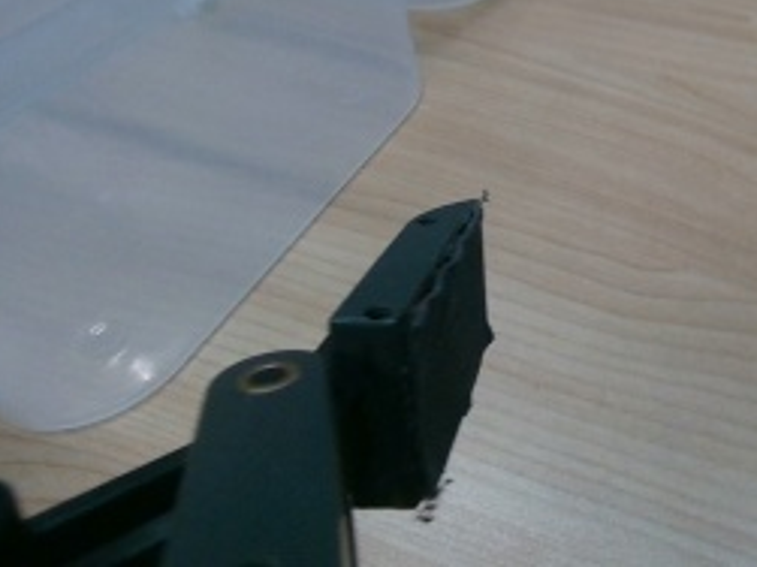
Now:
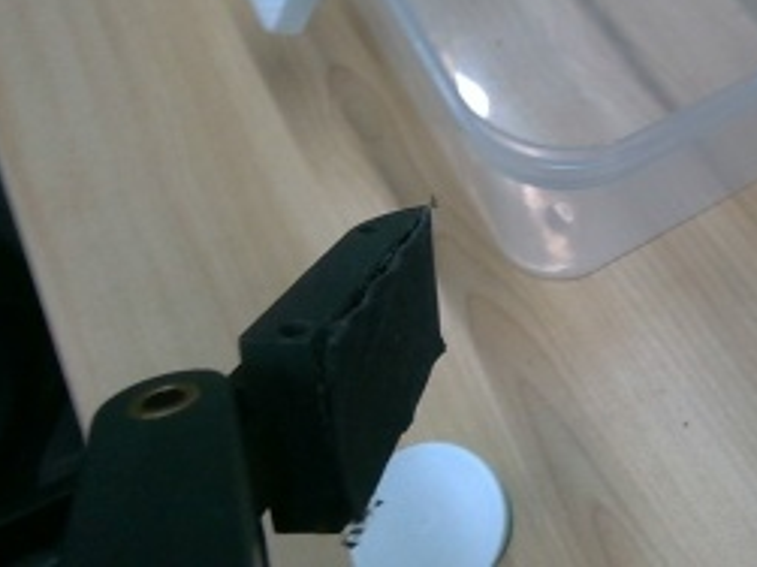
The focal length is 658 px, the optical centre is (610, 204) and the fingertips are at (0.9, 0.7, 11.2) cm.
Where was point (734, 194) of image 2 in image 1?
[332, 201]
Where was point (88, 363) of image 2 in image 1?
out of view
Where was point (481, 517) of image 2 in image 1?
out of view
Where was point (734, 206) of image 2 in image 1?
[337, 212]
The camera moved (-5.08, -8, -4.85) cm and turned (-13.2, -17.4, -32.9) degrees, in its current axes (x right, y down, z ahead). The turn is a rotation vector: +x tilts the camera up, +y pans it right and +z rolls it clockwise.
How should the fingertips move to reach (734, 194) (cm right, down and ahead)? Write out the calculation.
Same point in image 1: (332, 201)
Lens distortion: small
Corrected for the turn = (332, 201) rotated by (13.2, 17.4, 32.9) degrees = (616, -35)
Shift in y = -35 - 194 = -229 px
Pixels from centre = -35 - 204 = -239 px
Depth = (focal length × move down - pixels from centre × move ahead) / shift = (658 × (-8) - (-239) × (-4.85)) / (-229) = (-5264 - 1159.15) / (-229) = -6423.15 / (-229) = 28.0 cm
Right of the camera = (x - centre x) × depth / focal length = (734 - 610) × 28.0 / 658 = 5.3 cm
Down from the camera = (y - centre y) × depth / focal length = (194 - 204) × 28.0 / 658 = -0.4 cm
Offset = (right, down, depth) - fingertips = (5.3, -0.4, 28.0) - (0.9, 0.7, 11.2) = (4.4, -1.1, 16.8) cm
Between the fingers? no
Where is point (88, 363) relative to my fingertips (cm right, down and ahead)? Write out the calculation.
Same point in image 1: out of view, so can't triangulate
Depth ≈ 22.8 cm
Right of the camera ≈ -18.3 cm
Down from the camera ≈ 5.6 cm
Offset = (right, down, depth) - fingertips = (-18.3, 5.6, 22.8) - (0.9, 0.7, 11.2) = (-19.2, 4.9, 11.6) cm
Between the fingers? no
